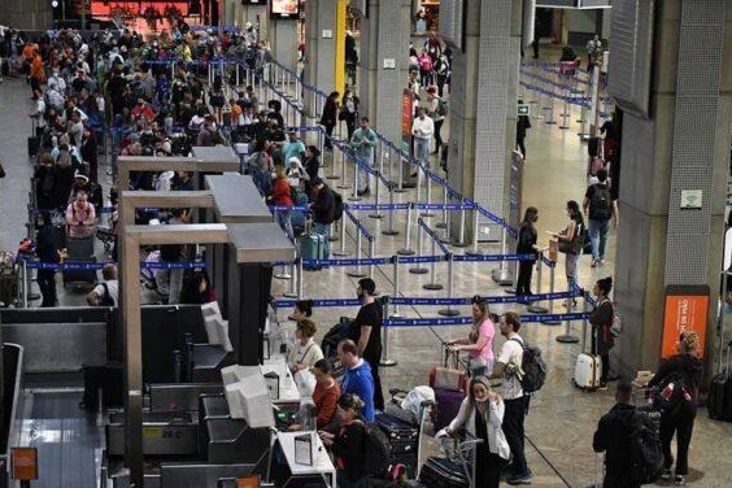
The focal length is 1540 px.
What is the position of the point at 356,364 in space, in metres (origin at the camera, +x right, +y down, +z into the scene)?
(-0.09, 1.05, 13.49)

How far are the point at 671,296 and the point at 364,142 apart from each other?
1371cm

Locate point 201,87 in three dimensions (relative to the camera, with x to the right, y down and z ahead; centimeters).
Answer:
(-384, -366, 3605)

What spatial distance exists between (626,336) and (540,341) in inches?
78.1

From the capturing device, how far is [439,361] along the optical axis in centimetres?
1808

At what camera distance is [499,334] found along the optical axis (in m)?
18.2

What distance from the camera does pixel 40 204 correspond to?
24.8 metres

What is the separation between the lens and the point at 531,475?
1439cm

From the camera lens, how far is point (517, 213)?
2305cm

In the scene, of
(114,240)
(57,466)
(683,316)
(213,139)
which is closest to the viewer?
(57,466)

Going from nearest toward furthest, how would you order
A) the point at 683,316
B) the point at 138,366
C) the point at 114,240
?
1. the point at 138,366
2. the point at 683,316
3. the point at 114,240

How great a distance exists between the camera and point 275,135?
27.9 m

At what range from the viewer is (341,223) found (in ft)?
80.0

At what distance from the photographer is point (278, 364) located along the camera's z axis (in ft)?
47.3

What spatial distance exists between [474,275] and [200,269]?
558cm

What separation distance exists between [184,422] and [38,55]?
1312 inches

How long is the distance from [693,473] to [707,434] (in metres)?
1.29

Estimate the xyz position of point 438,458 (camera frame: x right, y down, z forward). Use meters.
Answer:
(0.62, 1.85, 13.29)

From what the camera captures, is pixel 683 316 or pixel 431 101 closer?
pixel 683 316

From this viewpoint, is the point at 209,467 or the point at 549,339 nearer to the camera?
the point at 209,467

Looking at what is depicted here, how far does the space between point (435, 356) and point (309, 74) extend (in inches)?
962

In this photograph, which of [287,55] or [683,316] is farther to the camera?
[287,55]

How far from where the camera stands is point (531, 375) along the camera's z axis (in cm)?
1414
